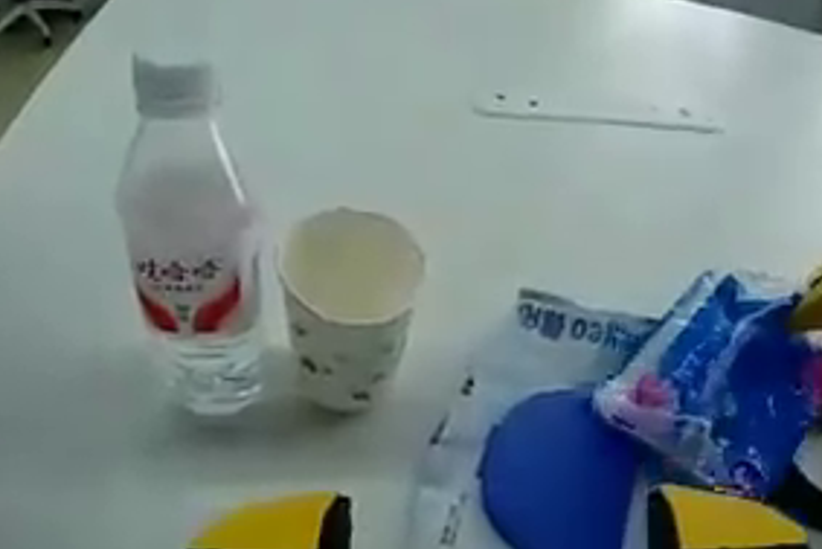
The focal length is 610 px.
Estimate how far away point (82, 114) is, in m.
0.442
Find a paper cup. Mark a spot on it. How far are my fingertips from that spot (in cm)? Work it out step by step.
Where the fingertips would meet: at (489, 468), depth ≈ 12.4 cm
Paper cup: at (350, 265), depth ≈ 27.6 cm
Forward = object depth - fingertip depth = 27.6 - 12.4 = 15.2 cm
Right of the fingertips ≈ -6.7 cm
Down from the fingertips ≈ -3.5 cm
Distance = √(forward² + right² + down²) = √(15.2² + (-6.7)² + (-3.5)²) = 17.0 cm
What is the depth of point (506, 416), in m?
0.292
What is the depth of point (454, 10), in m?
0.830
